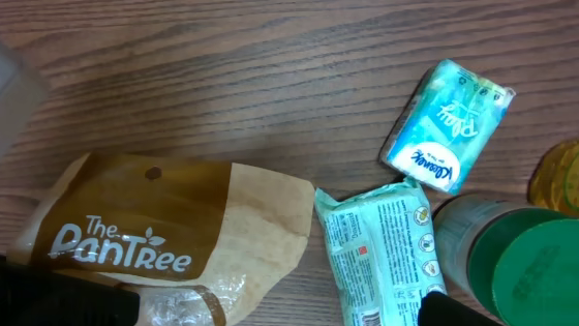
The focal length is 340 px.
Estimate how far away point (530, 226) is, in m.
0.16
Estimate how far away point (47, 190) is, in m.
0.27
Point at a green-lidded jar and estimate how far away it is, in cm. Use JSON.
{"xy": [514, 247], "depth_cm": 16.3}
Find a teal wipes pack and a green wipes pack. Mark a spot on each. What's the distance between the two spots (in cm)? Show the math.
Teal wipes pack: pixel (447, 123), depth ~ 21.2 cm
Green wipes pack: pixel (376, 224), depth ~ 22.2 cm
Gap across the image ~ 7.7 cm
Depth gap = 22.2 - 21.2 = 1.0 cm
Total distance = sqrt(gap across the image**2 + depth gap**2) = sqrt(7.7**2 + 1.0**2) = 7.8 cm
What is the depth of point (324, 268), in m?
0.26
